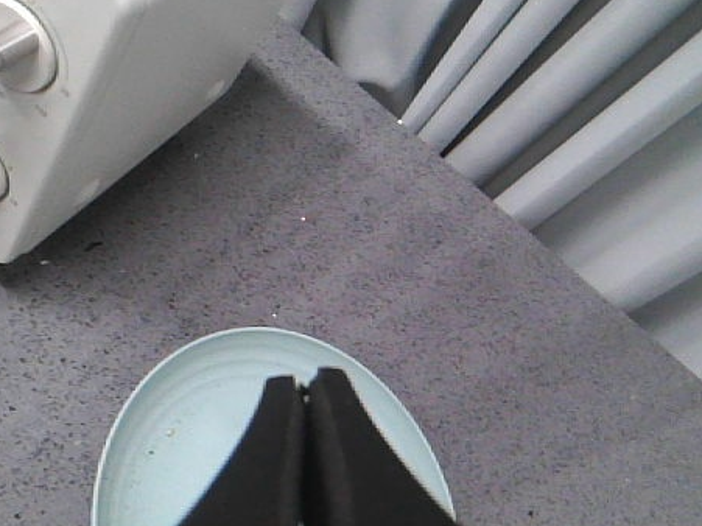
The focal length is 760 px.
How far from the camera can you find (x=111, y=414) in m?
0.380

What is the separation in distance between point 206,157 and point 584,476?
1.111 ft

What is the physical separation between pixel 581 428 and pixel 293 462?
522 mm

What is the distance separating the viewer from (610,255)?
2.228 feet

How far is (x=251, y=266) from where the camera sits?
47.8cm

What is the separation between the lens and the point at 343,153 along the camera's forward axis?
0.586 meters

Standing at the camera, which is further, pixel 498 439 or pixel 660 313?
pixel 660 313

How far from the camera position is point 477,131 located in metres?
0.655

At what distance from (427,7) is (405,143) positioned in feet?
0.363

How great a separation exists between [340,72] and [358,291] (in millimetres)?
218

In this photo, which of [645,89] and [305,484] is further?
[645,89]

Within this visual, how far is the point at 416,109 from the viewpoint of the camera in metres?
0.647

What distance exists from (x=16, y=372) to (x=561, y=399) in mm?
381

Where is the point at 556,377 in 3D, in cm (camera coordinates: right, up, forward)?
(15.3, -8.5, 58.5)

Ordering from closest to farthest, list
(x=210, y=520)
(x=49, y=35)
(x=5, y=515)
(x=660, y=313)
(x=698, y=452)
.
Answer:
(x=210, y=520)
(x=49, y=35)
(x=5, y=515)
(x=698, y=452)
(x=660, y=313)

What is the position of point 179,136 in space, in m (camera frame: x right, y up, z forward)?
(-0.115, 0.085, 0.502)

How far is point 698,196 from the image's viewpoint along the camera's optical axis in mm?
613

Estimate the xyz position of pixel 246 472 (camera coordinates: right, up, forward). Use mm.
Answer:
(-12, -23, 85)

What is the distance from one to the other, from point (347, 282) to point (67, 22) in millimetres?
296

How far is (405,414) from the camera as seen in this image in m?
0.446

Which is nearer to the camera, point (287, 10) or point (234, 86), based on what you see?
point (234, 86)

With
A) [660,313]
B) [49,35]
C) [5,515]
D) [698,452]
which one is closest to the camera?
[49,35]

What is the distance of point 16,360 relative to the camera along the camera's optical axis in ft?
1.204
